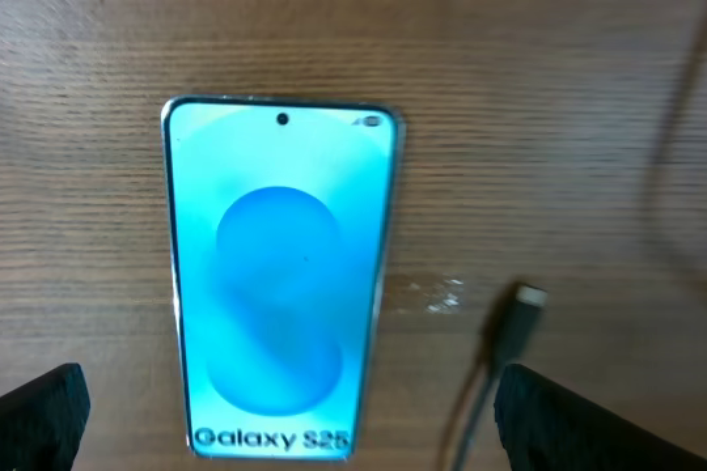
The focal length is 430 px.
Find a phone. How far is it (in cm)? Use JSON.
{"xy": [279, 165], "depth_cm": 12.9}
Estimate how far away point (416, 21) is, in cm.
12.3
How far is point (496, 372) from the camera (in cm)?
17.1
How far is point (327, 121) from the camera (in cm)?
12.5
